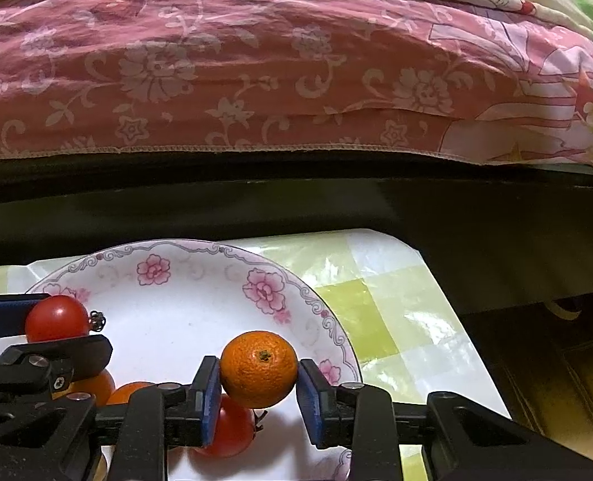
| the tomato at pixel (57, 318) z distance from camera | 0.145m |
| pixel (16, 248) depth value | 0.238m |
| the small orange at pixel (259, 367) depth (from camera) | 0.130m |
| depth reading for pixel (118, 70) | 0.208m |
